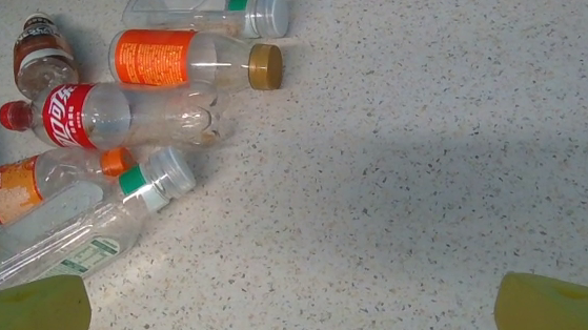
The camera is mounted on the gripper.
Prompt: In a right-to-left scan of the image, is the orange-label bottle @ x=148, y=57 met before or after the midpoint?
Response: after

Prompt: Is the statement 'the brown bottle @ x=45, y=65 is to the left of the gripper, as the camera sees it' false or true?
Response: true

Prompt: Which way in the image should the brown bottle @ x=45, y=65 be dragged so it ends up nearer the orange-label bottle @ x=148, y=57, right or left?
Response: right

